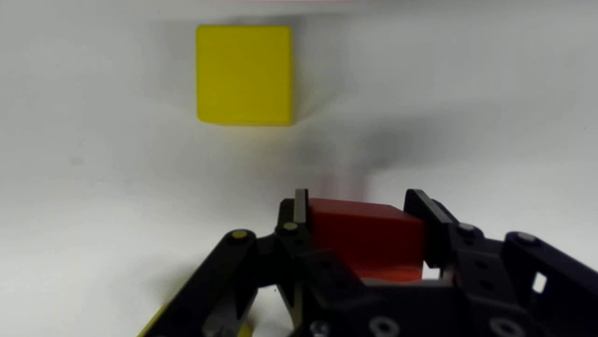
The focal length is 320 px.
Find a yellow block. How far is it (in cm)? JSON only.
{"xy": [244, 52], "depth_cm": 16.5}
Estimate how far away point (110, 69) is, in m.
0.217
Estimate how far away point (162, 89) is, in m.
0.217
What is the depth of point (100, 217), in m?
0.224
